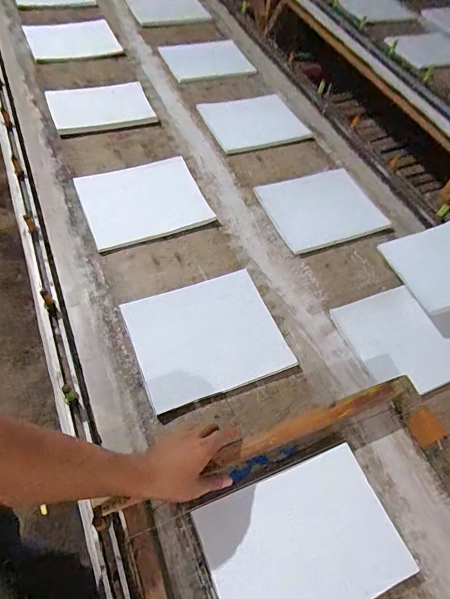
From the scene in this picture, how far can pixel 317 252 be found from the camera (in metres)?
0.884

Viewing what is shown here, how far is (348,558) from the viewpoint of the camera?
0.569 meters

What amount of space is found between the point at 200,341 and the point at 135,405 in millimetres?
161

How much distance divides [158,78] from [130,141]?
0.986 feet

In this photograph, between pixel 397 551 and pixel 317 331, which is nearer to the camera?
pixel 397 551

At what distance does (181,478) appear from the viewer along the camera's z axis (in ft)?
1.702

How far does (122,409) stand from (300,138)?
0.826m

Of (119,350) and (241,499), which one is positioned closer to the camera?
(241,499)

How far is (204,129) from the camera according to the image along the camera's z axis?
1.086 m

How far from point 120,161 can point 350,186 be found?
0.580 metres

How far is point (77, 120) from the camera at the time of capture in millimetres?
1015

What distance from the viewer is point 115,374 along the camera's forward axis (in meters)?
0.696

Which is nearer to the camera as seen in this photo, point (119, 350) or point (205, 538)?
point (205, 538)

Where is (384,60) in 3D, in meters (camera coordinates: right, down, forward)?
(0.504, -0.759, 1.266)

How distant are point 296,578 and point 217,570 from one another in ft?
0.359

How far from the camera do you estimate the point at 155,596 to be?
1.623 ft

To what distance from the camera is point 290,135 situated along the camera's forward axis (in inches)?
43.76

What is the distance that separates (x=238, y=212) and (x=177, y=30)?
2.584ft

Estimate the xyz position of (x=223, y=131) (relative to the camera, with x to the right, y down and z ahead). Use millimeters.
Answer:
(-5, -452, 1070)

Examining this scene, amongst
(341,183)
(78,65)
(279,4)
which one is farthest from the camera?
(279,4)

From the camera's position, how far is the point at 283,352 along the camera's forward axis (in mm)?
739

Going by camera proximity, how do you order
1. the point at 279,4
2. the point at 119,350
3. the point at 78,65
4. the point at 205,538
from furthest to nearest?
the point at 279,4 → the point at 78,65 → the point at 119,350 → the point at 205,538

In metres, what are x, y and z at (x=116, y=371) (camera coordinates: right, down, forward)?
(-0.189, 0.127, 0.698)
